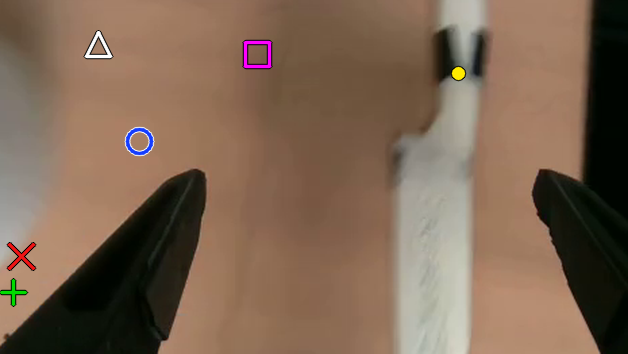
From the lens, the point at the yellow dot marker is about 27.1 centimetres away.
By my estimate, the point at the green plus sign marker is 25.8 centimetres from the camera.
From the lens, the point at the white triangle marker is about 29.7 centimetres away.
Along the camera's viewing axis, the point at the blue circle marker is 28.1 centimetres out.
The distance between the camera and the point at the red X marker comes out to 26.5 centimetres.
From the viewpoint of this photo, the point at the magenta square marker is 29.5 centimetres away.
